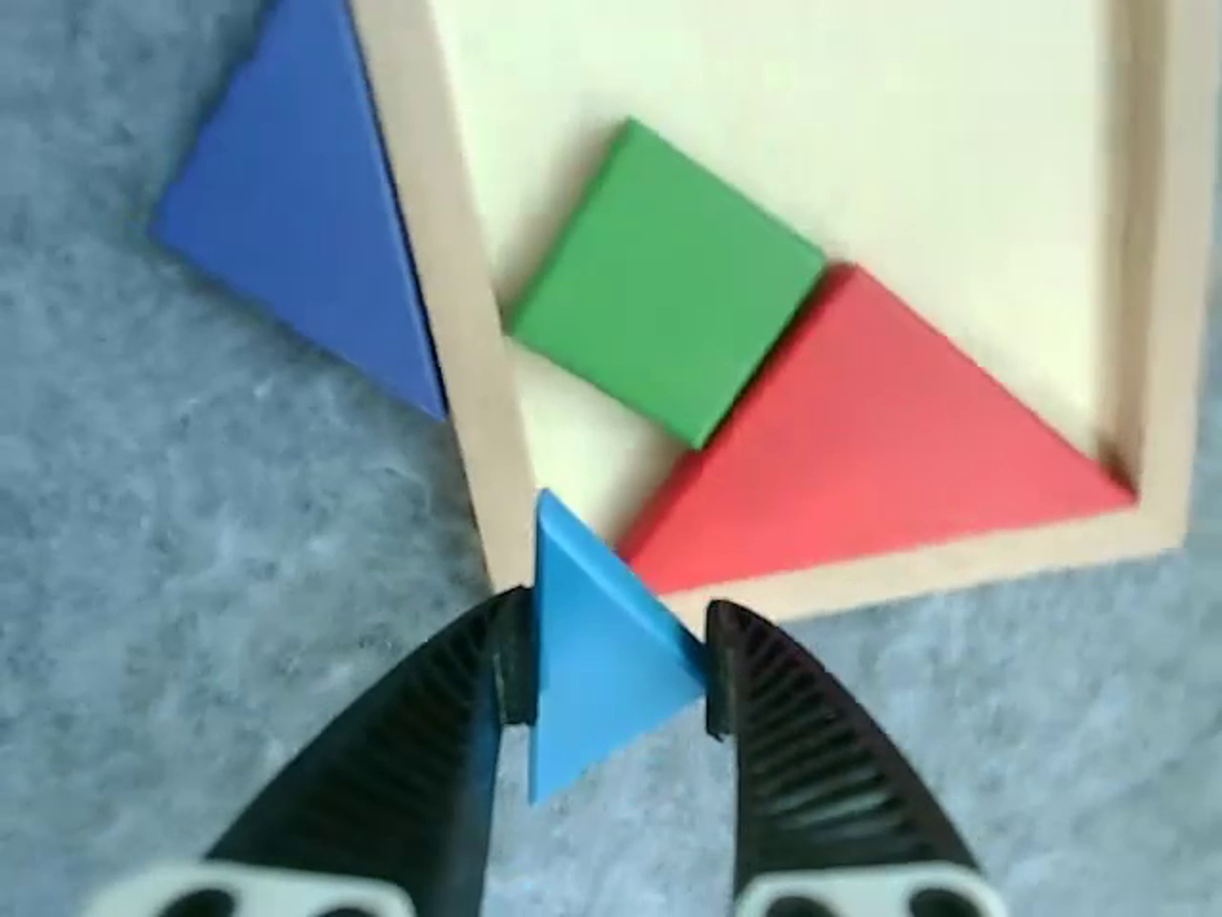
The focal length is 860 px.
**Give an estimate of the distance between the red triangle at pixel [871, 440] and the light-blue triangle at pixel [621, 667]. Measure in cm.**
6.0 centimeters

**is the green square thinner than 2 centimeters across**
No

